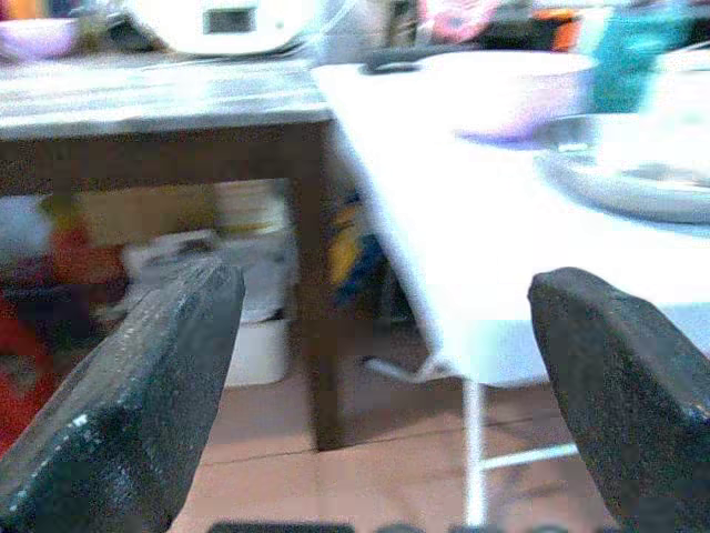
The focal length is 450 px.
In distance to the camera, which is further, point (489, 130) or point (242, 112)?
point (242, 112)

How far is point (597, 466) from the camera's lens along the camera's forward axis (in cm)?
7.7

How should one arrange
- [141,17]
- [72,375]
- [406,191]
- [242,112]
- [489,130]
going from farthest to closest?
[141,17] → [242,112] → [489,130] → [406,191] → [72,375]

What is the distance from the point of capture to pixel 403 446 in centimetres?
92.2

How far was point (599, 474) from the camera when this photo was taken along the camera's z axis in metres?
0.077

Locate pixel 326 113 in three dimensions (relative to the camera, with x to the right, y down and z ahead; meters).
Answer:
(-0.033, -0.174, 0.536)

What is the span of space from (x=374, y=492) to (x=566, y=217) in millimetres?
745

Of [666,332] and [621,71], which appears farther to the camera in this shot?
[621,71]

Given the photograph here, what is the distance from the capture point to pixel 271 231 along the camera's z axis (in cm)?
113.4

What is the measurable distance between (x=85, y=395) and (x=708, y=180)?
0.385m

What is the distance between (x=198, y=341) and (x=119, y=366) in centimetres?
1.5

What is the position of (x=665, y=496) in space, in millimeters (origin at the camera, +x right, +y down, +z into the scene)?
(43, 33, 63)

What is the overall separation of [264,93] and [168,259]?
0.600 meters

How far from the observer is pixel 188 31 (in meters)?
0.812

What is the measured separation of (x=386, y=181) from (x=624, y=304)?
27.9cm

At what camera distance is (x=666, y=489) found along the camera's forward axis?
0.205ft

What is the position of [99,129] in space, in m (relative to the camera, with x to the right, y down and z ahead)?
(-0.281, -0.144, 0.495)

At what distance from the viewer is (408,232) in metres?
0.290

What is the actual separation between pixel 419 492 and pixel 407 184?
0.725 meters

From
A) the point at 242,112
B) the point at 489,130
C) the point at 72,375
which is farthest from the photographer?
the point at 242,112

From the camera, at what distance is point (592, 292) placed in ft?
0.263

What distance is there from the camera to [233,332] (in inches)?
3.87

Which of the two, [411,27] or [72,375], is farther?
[411,27]
